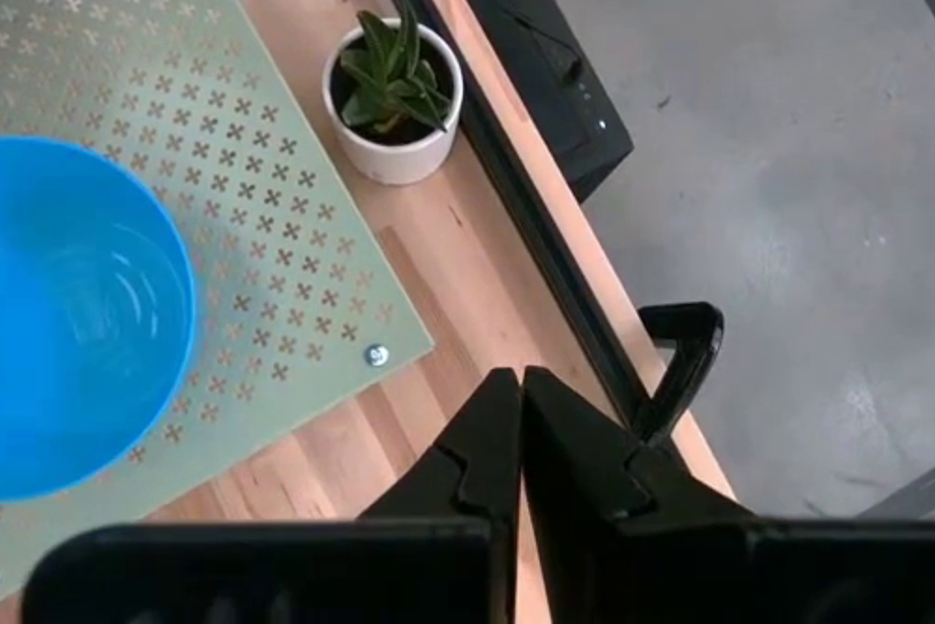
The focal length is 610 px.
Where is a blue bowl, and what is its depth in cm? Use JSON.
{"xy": [29, 298], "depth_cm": 23.8}
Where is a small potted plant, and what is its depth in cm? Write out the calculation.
Position in the image: (390, 77)
Edges: (387, 19), (400, 181)
Size in pixels = √((400 - 387)² + (181 - 19)²) = 163 px
Actual size ≈ 9.1 cm
Depth = focal length · actual size / size in pixels = 610 · 9.1 / 163 = 34.1 cm
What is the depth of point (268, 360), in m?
0.25
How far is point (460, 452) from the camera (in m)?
0.07
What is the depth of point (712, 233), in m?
1.28
